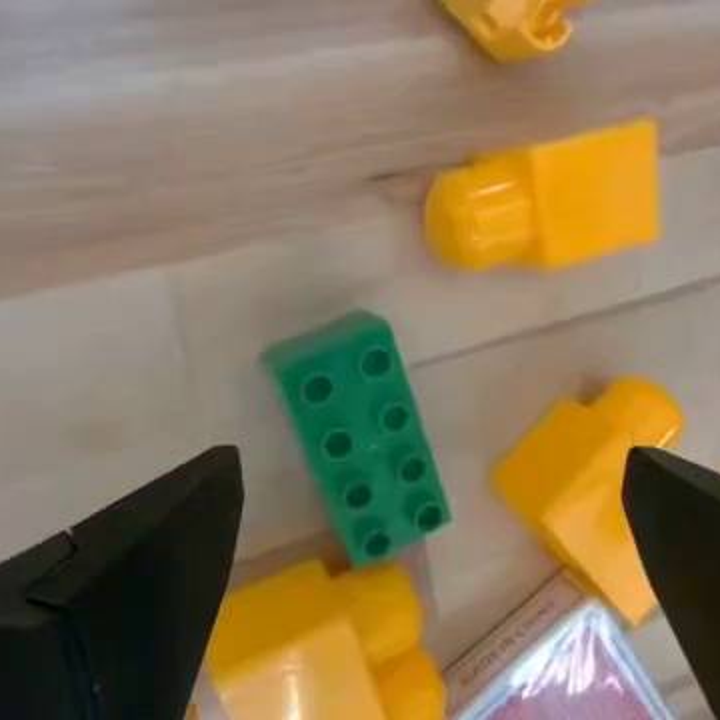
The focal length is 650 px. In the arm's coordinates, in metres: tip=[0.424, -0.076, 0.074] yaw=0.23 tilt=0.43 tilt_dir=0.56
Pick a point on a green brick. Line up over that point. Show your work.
Green brick: at (335, 367)
Spot straight below the gripper: (329, 396)
Gap right in the image ≈ 0.002 m
Gap up in the image ≈ 0.008 m
Image right, in the arm's axes = (cos(yaw), sin(yaw)) = (cos(0.23), sin(0.23)) = (0.974, 0.228)
Image up, in the arm's axes = (-sin(yaw), cos(yaw)) = (-0.228, 0.974)
Move = gap right × image right + gap up × image up = 0.002 × (0.974, 0.228) + 0.008 × (-0.228, 0.974) = (0.000, 0.008) m
Target = tip + move = (0.424, -0.076) + (0.000, 0.008) = (0.424, -0.068) m
Distance to move = √(0.000² + 0.008²) = 0.008 m
Already lined up (within 0.02 m)? 0.008 < 0.02, so yes
